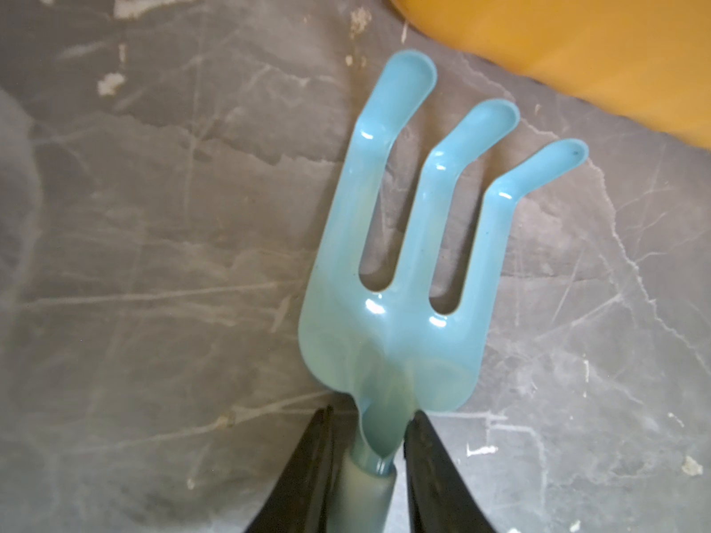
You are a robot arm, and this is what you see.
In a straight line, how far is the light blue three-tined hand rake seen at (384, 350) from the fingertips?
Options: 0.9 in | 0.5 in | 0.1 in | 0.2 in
0.9 in
